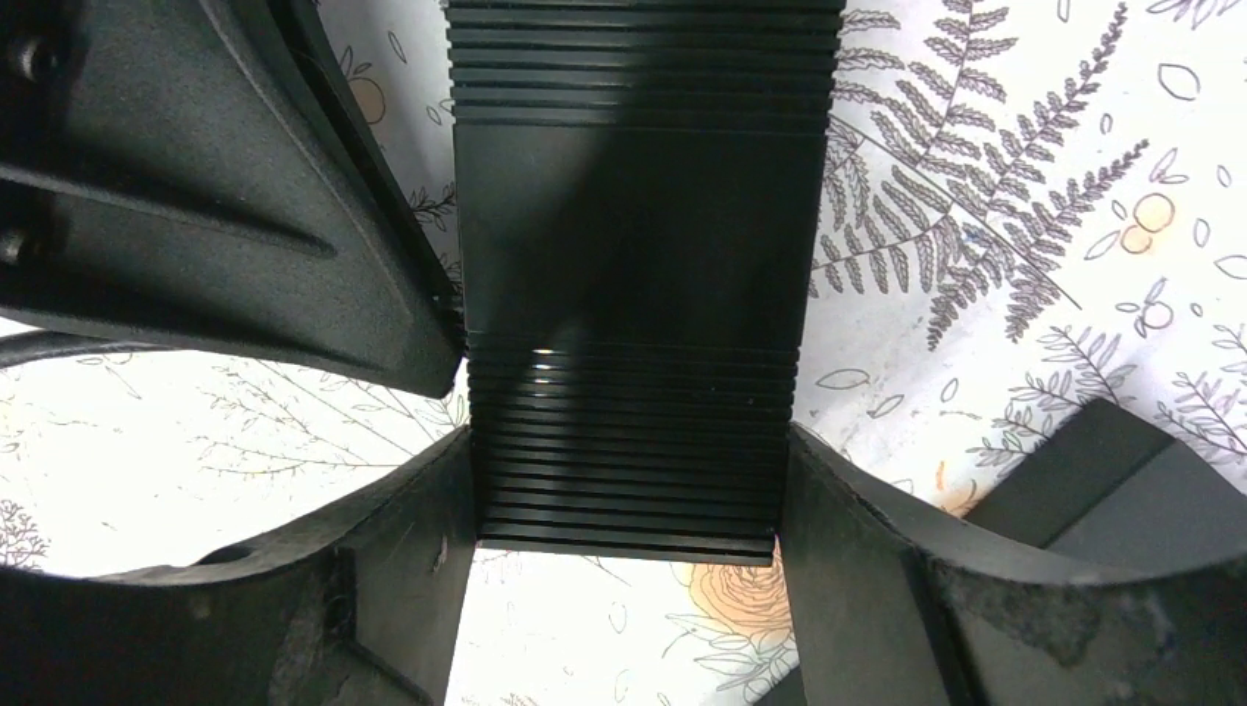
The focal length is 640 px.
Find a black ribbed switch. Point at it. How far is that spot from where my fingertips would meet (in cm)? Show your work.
Where the fingertips would meet: pixel (626, 438), depth ≈ 14.9 cm
Black ribbed switch: pixel (643, 106), depth ≈ 10.8 cm
Forward = object depth - fingertip depth = 10.8 - 14.9 = -4.1 cm
Right of the fingertips ≈ 0.3 cm
Down from the fingertips ≈ -6.1 cm
Distance = √(forward² + right² + down²) = √((-4.1)² + 0.3² + (-6.1)²) = 7.4 cm
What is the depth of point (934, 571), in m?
0.067
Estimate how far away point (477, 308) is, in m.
0.123
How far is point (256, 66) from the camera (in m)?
0.096
